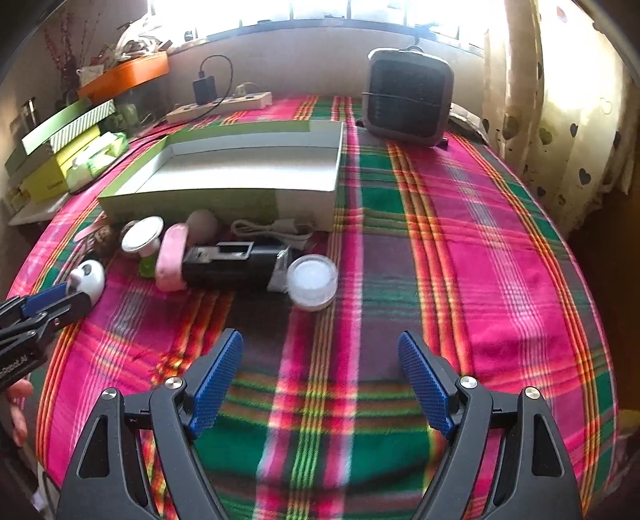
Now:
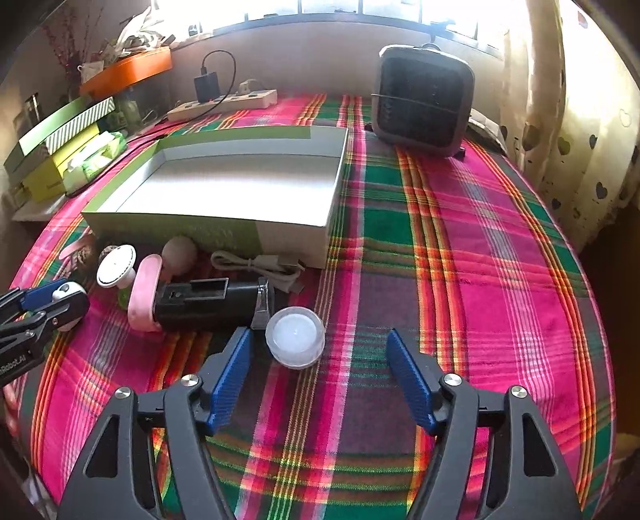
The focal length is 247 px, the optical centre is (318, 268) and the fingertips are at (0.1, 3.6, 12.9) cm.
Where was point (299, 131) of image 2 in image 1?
[299, 124]
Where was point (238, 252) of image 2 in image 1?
[257, 220]
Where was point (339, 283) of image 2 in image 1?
[345, 242]
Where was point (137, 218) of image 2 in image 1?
[159, 196]
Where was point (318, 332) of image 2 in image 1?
[331, 273]
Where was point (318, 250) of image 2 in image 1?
[327, 214]
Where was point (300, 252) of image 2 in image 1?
[312, 214]
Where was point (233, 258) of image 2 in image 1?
[253, 225]
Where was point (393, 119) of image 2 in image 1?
[383, 115]
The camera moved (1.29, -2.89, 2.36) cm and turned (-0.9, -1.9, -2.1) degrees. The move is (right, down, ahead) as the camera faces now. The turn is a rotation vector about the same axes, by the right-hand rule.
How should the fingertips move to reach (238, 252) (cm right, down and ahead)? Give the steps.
Same point in image 1: (257, 220)
Lens distortion: small
Without the rotation = (257, 220) rotated by (0.9, 1.9, 2.1) degrees = (267, 214)
Disparity in y = 214 - 252 = -38 px
Pixels from centre = 214 - 268 = -54 px
Depth = (focal length * move down - pixels from centre * move ahead) / disparity = (247 * (-2.89) - (-54) * 2.36) / (-38) = (-713.83 - (-127.44)) / (-38) = -586.39 / (-38) = 15.4 cm
Right of the camera: about -5.2 cm
Down from the camera: about -1.0 cm
From the fingertips = (right, down, depth) - fingertips = (-5.2, -1.0, 15.4) - (0.1, 3.6, 12.9) = (-5.3, -4.6, 2.5) cm
Between the fingers? no
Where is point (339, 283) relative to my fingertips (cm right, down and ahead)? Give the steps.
Same point in image 1: (345, 242)
Lens distortion: small
Without the rotation = (345, 242) rotated by (0.9, 1.9, 2.1) degrees = (354, 239)
Disparity in y = 239 - 283 = -44 px
Pixels from centre = 239 - 268 = -29 px
Depth = (focal length * move down - pixels from centre * move ahead) / disparity = (247 * (-2.89) - (-29) * 2.36) / (-44) = (-713.83 - (-68.44)) / (-44) = -645.39 / (-44) = 14.7 cm
Right of the camera = (x - centre x) * depth / focal length = (339 - 318) * 14.7 / 247 = 1.2 cm
Down from the camera = (y - centre y) * depth / focal length = (283 - 268) * 14.7 / 247 = 0.9 cm
From the fingertips = (right, down, depth) - fingertips = (1.2, 0.9, 14.7) - (0.1, 3.6, 12.9) = (1.1, -2.7, 1.8) cm
Between the fingers? no
